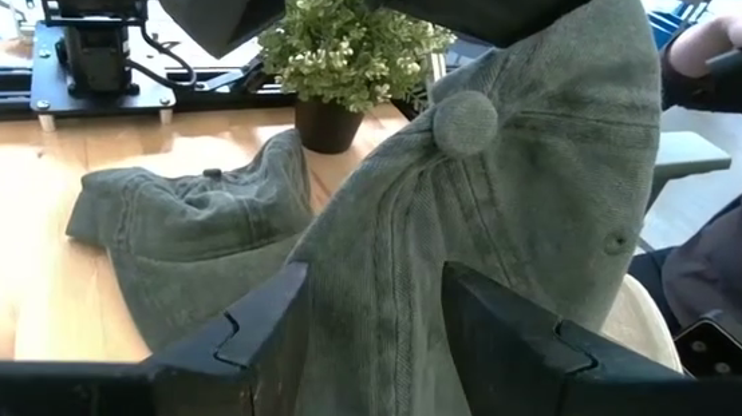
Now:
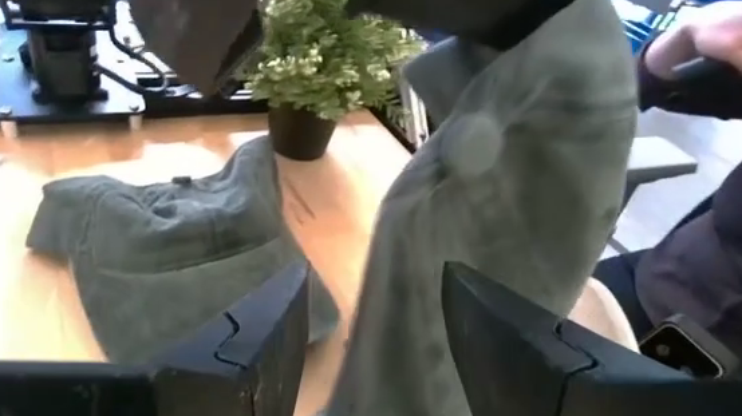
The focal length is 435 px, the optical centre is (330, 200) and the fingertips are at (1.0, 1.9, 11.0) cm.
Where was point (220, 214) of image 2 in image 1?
[253, 205]
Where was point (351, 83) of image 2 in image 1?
[380, 76]
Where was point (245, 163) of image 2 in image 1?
[275, 156]
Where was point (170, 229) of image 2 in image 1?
[205, 219]
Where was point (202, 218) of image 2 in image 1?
[236, 209]
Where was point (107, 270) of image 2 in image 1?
[144, 259]
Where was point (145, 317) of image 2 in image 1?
[180, 304]
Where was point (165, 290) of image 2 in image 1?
[200, 279]
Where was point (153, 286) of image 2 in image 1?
[188, 275]
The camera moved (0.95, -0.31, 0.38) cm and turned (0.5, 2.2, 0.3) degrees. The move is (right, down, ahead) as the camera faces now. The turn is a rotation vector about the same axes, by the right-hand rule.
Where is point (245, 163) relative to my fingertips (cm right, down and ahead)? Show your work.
Same point in image 1: (275, 156)
Lens distortion: small
Without the rotation = (275, 156) rotated by (-0.5, -2.2, -0.3) degrees = (258, 160)
Disparity in x = 258 − 245 = 13 px
Pixels from centre = 258 − 330 = -72 px
Depth = (focal length × move right − pixels from centre × move ahead) / disparity = (435 × 0.95 − (-72) × 0.38) / 13 = (413.25 − (-27.36)) / 13 = 440.61 / 13 = 33.9 cm
Right of the camera = (x − centre x) × depth / focal length = (245 − 330) × 33.9 / 435 = -6.6 cm
Down from the camera = (y − centre y) × depth / focal length = (163 − 200) × 33.9 / 435 = -2.9 cm
Offset = (right, down, depth) − fingertips = (-6.6, -2.9, 33.9) − (1.0, 1.9, 11.0) = (-7.6, -4.8, 22.9) cm
Is that point where the fingertips would close? no
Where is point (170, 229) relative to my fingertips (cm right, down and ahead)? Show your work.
Same point in image 1: (205, 219)
Lens distortion: small
Without the rotation = (205, 219) rotated by (-0.5, -2.2, -0.3) degrees = (187, 224)
Disparity in x = 187 − 170 = 17 px
Pixels from centre = 187 − 330 = -143 px
Depth = (focal length × move right − pixels from centre × move ahead) / disparity = (435 × 0.95 − (-143) × 0.38) / 17 = (413.25 − (-54.34)) / 17 = 467.59 / 17 = 27.5 cm
Right of the camera = (x − centre x) × depth / focal length = (170 − 330) × 27.5 / 435 = -10.1 cm
Down from the camera = (y − centre y) × depth / focal length = (229 − 200) × 27.5 / 435 = 1.8 cm
Offset = (right, down, depth) − fingertips = (-10.1, 1.8, 27.5) − (1.0, 1.9, 11.0) = (-11.1, -0.1, 16.5) cm
Is that point where the fingertips would close? no
